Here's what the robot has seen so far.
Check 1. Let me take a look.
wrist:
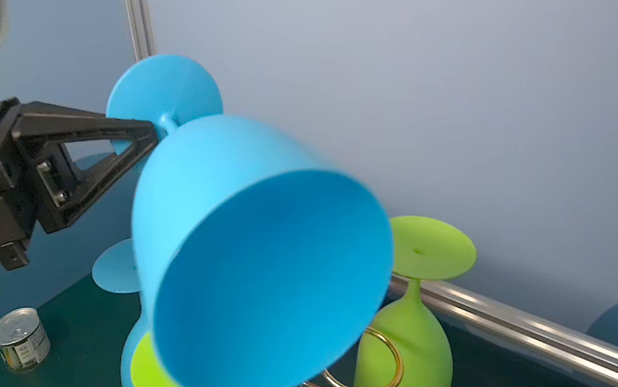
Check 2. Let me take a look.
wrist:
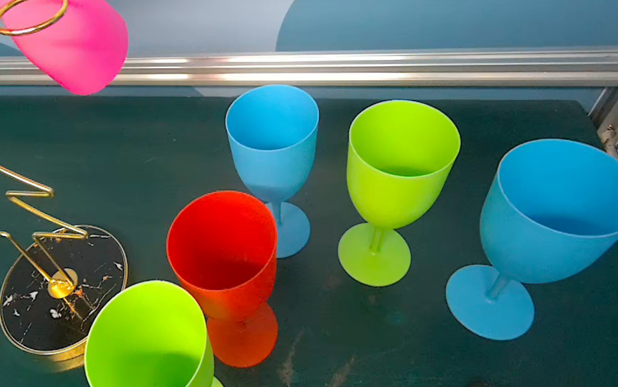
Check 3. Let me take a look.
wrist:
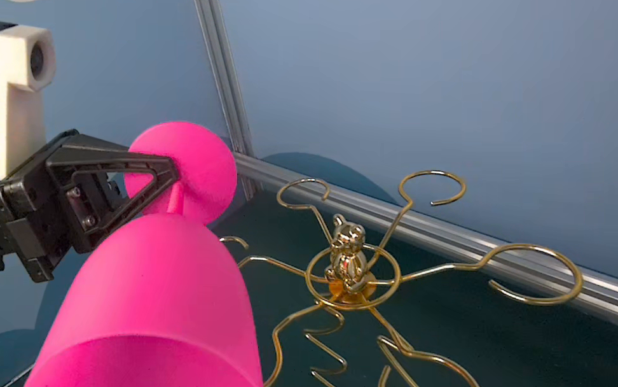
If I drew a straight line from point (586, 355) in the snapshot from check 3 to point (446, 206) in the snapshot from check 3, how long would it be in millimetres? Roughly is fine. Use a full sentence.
Between point (586, 355) in the snapshot from check 3 and point (446, 206) in the snapshot from check 3, the distance is 235 mm.
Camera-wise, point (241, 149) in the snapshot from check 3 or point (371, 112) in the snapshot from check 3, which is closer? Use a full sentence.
Between point (241, 149) in the snapshot from check 3 and point (371, 112) in the snapshot from check 3, the lens is nearest to point (371, 112) in the snapshot from check 3.
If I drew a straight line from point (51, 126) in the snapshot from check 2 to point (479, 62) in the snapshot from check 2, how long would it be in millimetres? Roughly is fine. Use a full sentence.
The vector from point (51, 126) in the snapshot from check 2 to point (479, 62) in the snapshot from check 2 has a length of 611 mm.
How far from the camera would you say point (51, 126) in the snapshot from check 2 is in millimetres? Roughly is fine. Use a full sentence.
In camera coordinates, point (51, 126) in the snapshot from check 2 has a depth of 619 mm.
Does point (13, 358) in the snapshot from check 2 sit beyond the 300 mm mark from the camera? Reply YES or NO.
YES
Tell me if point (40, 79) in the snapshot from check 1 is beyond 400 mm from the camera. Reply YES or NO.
YES
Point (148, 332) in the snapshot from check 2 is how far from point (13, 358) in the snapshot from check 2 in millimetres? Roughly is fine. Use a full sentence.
The distance from point (13, 358) in the snapshot from check 2 to point (148, 332) in the snapshot from check 2 is 227 mm.
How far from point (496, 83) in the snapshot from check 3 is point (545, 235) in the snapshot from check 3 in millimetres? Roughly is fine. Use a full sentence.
The Euclidean distance from point (545, 235) in the snapshot from check 3 to point (496, 83) in the snapshot from check 3 measures 203 mm.
